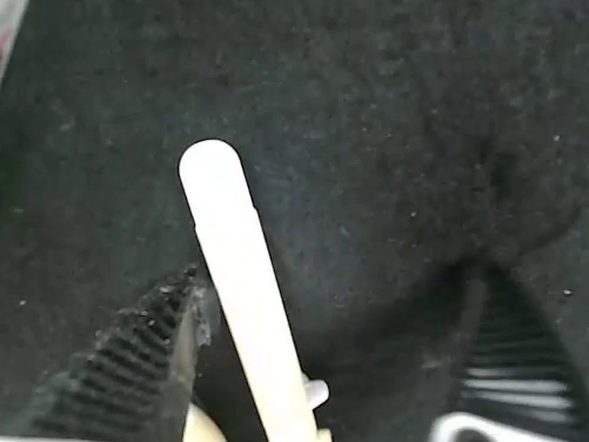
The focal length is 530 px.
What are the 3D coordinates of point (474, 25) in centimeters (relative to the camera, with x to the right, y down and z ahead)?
(3.4, -3.7, 10.1)

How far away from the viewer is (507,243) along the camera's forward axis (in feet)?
0.404

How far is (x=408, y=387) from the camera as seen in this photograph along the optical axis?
139 mm

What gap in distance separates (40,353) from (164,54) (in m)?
0.076

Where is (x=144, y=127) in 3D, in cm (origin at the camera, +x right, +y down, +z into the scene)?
(-3.0, -1.8, 10.3)

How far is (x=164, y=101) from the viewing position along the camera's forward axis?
0.332ft

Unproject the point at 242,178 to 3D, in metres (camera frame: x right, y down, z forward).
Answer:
(-0.011, -0.009, 0.108)

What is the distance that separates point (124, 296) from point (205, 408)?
0.038 metres

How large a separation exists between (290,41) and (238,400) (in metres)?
0.088

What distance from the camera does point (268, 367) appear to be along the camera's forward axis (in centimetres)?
11.4

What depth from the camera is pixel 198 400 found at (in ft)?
0.440

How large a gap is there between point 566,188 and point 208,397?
0.316 feet

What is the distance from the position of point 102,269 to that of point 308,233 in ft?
0.151

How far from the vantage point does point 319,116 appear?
106mm

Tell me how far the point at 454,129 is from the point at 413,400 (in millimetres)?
72

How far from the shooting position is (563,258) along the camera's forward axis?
12.6 cm

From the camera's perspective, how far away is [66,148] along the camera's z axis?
10.3 cm

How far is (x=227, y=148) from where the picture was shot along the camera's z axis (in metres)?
0.105
